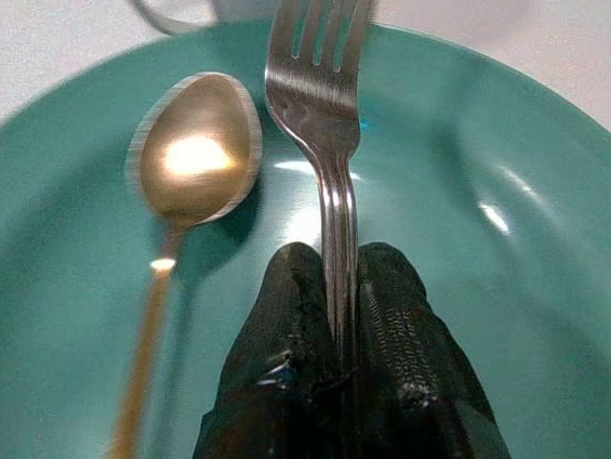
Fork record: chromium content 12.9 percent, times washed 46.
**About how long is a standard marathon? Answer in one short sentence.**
A standard marathon is about 42.2 kilometres long.

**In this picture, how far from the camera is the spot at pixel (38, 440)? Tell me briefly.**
Roughly 4.3 inches from the viewpoint.

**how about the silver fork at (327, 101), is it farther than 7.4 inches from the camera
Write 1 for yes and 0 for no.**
0

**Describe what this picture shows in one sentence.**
A black gripper holds a metal fork by its handle over a teal dish, with a gold-toned spoon lying to the left.

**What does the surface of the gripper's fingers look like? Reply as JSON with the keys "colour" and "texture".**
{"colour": "black", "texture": "fine bumpy pattern"}

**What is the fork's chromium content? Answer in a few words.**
12.9 percent

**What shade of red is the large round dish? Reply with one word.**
Teal

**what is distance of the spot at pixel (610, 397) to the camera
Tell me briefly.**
That's 4.2 inches.

